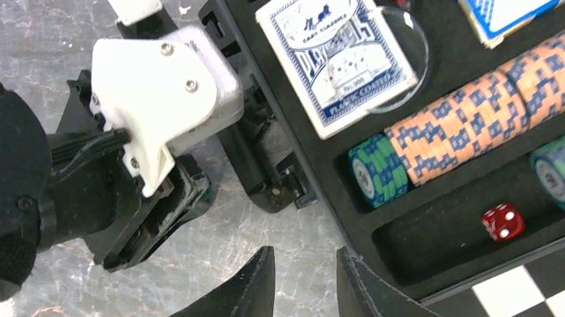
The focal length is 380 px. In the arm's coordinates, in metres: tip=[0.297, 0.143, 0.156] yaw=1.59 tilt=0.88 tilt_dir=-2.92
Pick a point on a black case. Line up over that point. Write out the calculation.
Black case: pixel (421, 239)
Going straight down, the gripper lands at: (342, 232)
Gap right in the image: about 0.049 m
Gap up in the image: about -0.007 m
Image right, in the arm's axes = (cos(yaw), sin(yaw)) = (cos(1.59), sin(1.59)) = (-0.019, 1.000)
Image up, in the arm's axes = (-sin(yaw), cos(yaw)) = (-1.000, -0.019)
Move = gap right * image right + gap up * image up = 0.049 * (-0.019, 1.000) + (-0.007) * (-1.000, -0.019) = (0.006, 0.049) m
New position = tip + move = (0.297, 0.143) + (0.006, 0.049) = (0.303, 0.192) m
Distance to move = sqrt(0.006^2 + 0.049^2) = 0.049 m
Already lined up (within 0.02 m)? 0.049 >= 0.02, so no
